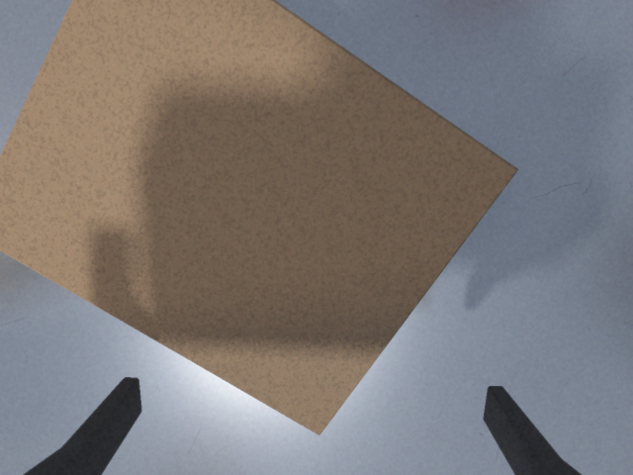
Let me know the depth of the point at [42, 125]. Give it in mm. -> 117
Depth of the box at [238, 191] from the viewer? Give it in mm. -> 120
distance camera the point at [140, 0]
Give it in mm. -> 110
